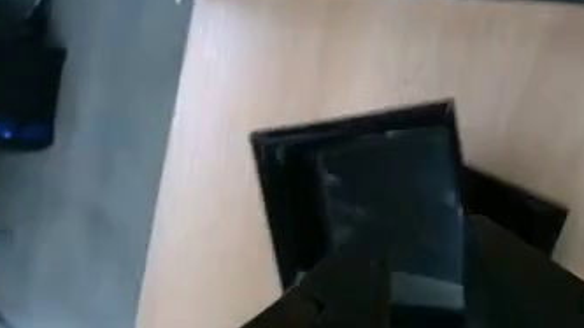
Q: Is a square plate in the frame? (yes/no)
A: Yes
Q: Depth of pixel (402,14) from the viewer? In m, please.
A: 0.19 m
